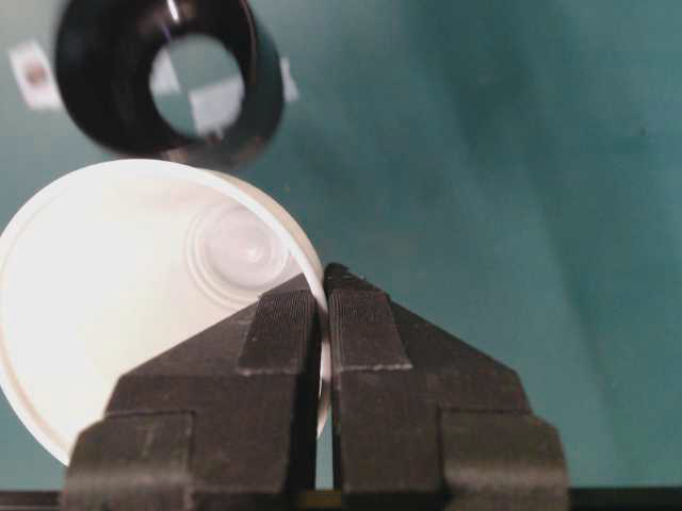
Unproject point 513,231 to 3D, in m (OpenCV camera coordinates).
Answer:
(0.087, -0.017, 0.341)

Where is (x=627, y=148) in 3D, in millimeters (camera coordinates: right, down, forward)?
(141, -57, 337)

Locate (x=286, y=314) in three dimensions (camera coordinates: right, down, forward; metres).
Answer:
(-0.009, 0.008, 0.116)

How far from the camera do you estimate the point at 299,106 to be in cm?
34.4

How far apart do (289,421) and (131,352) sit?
0.097 meters

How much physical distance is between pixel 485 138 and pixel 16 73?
23.8cm

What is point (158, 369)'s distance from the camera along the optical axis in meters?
0.090

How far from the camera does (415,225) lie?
34.3 centimetres

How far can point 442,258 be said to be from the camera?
1.126ft

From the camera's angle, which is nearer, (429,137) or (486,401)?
(486,401)

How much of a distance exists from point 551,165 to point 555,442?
281 mm

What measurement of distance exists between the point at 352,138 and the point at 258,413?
275mm

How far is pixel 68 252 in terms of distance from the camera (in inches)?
6.17

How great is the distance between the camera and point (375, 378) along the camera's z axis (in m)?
0.090

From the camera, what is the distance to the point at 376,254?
13.57 inches

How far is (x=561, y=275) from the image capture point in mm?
341

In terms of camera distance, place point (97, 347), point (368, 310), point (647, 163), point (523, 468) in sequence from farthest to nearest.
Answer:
1. point (647, 163)
2. point (97, 347)
3. point (368, 310)
4. point (523, 468)

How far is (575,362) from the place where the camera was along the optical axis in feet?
1.119

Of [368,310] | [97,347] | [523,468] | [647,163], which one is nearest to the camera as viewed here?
[523,468]

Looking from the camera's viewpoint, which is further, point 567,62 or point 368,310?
point 567,62

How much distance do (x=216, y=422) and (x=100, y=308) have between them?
9.8 cm

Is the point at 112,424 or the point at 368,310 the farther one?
the point at 368,310

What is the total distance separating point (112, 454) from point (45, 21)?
33.0cm
